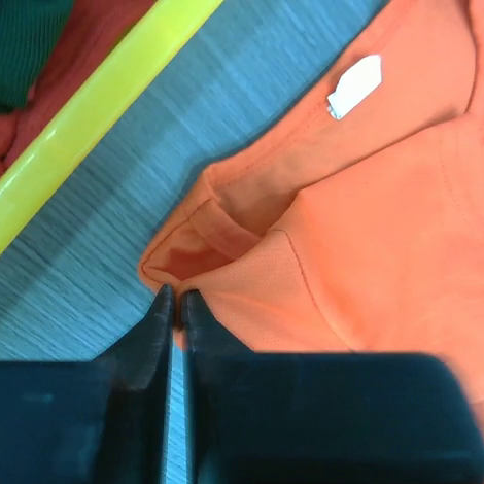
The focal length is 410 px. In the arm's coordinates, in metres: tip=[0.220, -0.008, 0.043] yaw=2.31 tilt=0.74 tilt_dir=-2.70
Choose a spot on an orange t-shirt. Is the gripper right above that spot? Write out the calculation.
Orange t-shirt: at (358, 232)
Spot straight below the gripper: (168, 284)
Offset right in the image ≈ 0.095 m
Offset up in the image ≈ 0.018 m
Image right, in the arm's axes = (cos(yaw), sin(yaw)) = (cos(2.31), sin(2.31)) = (-0.674, 0.739)
Image up, in the arm's axes = (-sin(yaw), cos(yaw)) = (-0.739, -0.674)
Move = offset right · image right + offset up · image up = 0.095 · (-0.674, 0.739) + 0.018 · (-0.739, -0.674) = (-0.077, 0.058) m
Target = tip + move = (0.220, -0.008) + (-0.077, 0.058) = (0.143, 0.050) m
Distance to move = √((-0.077)² + 0.058²) = 0.096 m
Lined up (within 0.02 m)? 0.096 ≥ 0.02, so no
